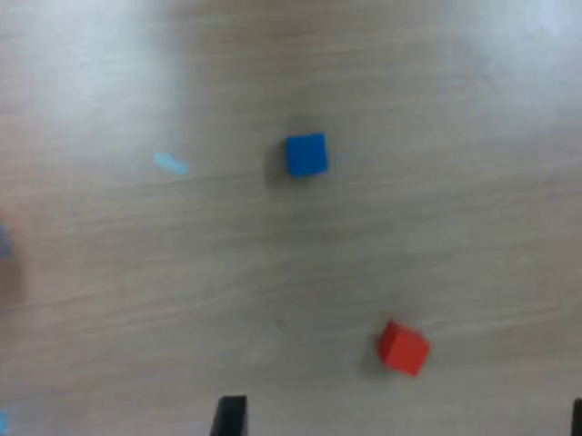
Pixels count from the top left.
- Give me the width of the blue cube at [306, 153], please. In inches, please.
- 1.1 inches.
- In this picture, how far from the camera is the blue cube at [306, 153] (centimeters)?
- 36.6 centimeters.
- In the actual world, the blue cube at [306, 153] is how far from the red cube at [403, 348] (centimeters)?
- 15.0 centimeters.
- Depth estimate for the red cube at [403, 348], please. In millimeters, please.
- 386 millimeters.
